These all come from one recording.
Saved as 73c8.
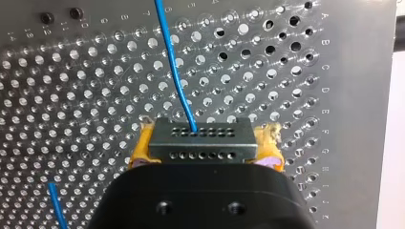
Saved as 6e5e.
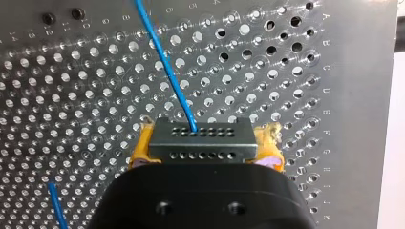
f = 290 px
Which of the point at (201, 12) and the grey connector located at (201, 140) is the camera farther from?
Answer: the point at (201, 12)
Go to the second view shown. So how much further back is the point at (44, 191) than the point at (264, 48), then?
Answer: ~10.7 cm
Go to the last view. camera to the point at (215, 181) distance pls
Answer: ~8.2 cm
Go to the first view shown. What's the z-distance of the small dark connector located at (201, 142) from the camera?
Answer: ~11.0 cm
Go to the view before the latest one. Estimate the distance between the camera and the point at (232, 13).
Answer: ~24.0 cm
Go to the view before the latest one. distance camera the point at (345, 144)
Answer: ~28.5 cm
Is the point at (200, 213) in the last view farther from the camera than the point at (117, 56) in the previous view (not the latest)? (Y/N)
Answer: N
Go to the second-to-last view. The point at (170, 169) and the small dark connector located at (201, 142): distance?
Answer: ~2.5 cm
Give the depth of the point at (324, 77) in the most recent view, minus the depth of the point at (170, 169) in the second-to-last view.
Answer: 17.4 cm
